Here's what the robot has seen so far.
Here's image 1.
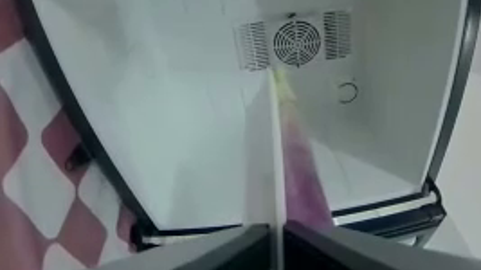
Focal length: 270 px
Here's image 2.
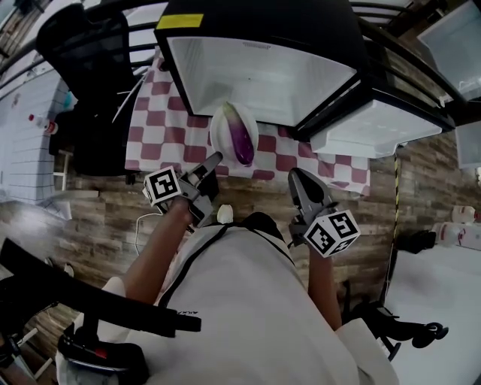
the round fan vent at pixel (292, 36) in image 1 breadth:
8.8 centimetres
